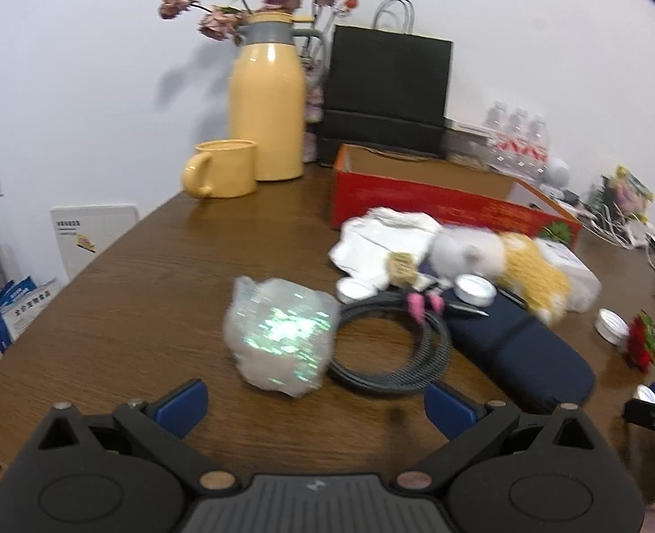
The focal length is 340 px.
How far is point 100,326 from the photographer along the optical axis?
8.43 inches

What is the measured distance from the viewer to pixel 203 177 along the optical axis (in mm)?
467

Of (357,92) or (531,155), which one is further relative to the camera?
(531,155)

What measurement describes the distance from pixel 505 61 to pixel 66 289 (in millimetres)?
973

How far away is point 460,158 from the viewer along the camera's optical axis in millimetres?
672

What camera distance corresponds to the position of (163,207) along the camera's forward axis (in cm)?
44.2

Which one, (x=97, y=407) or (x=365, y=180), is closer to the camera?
(x=97, y=407)

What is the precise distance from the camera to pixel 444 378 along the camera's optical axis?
0.202 m

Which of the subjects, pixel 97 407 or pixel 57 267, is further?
pixel 57 267

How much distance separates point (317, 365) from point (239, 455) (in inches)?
2.43

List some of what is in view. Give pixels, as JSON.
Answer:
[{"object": "cable coil", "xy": [389, 339]}]

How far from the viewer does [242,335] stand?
0.150 meters

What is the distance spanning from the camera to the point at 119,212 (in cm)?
90.0

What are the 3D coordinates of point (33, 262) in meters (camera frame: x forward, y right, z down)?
(1.008, -1.233, -0.061)

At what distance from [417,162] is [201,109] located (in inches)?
22.46

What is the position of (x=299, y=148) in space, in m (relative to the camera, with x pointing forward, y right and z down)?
(0.585, -0.050, -0.216)

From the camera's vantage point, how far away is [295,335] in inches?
6.24

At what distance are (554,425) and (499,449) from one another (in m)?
0.018
